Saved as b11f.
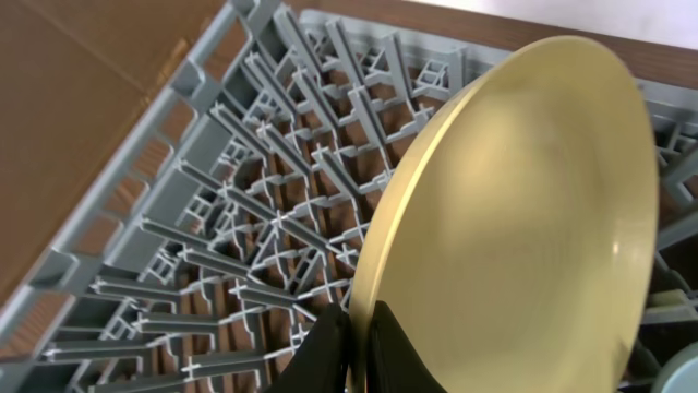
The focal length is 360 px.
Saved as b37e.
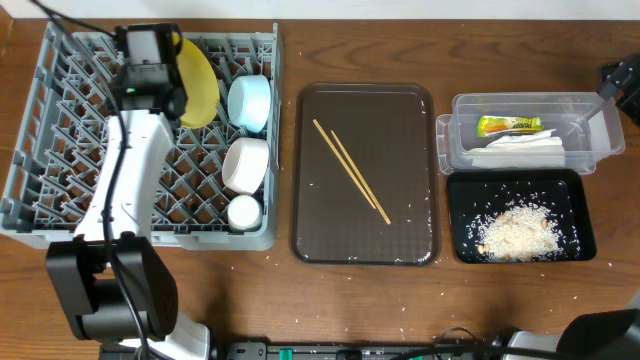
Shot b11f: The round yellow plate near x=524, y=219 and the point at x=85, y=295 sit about 347 mm from each other.
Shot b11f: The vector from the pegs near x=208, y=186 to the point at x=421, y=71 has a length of 233 mm.
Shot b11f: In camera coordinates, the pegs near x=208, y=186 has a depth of 339 mm.
